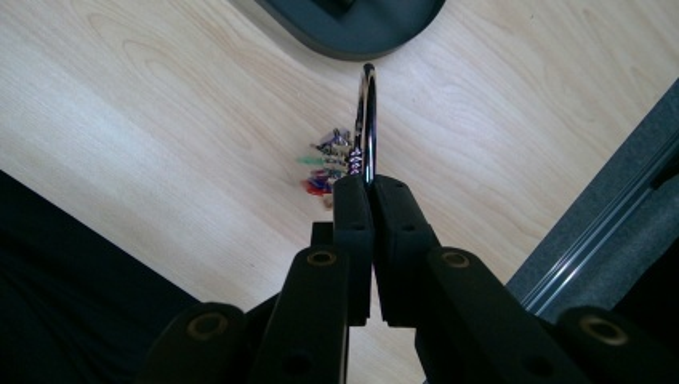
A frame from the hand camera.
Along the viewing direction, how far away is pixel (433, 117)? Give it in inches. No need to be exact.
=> 12 in.
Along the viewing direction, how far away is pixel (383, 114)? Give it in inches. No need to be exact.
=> 12 in.
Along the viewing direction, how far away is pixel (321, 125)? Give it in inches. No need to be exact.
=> 12 in.
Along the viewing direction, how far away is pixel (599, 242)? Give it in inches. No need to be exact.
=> 46 in.
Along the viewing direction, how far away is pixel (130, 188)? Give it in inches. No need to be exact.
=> 11 in.
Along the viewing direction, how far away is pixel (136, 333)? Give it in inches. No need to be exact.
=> 14 in.
